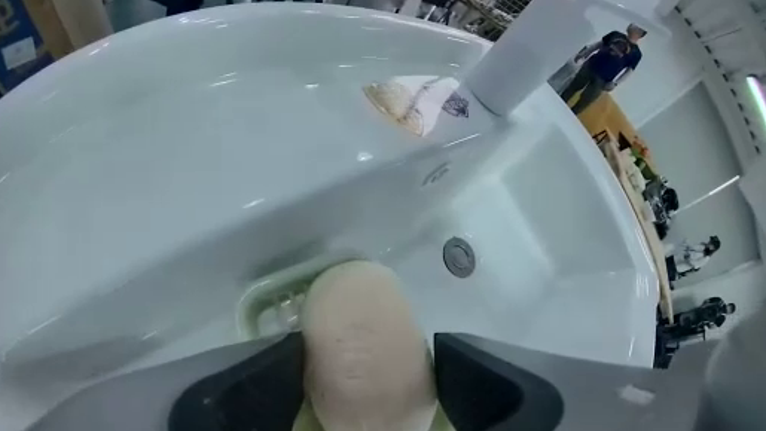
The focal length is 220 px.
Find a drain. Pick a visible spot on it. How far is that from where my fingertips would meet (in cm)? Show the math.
Where the fingertips would meet: at (383, 331), depth ≈ 11.0 cm
Drain: at (458, 256), depth ≈ 31.8 cm
Ahead = object depth - fingertip depth = 31.8 - 11.0 = 20.8 cm
Right of the fingertips ≈ 12.5 cm
Down from the fingertips ≈ -1.1 cm
Distance = √(ahead² + right² + down²) = √(20.8² + 12.5² + (-1.1)²) = 24.3 cm
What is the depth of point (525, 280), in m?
0.34
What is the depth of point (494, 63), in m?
0.16
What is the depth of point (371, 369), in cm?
7.4
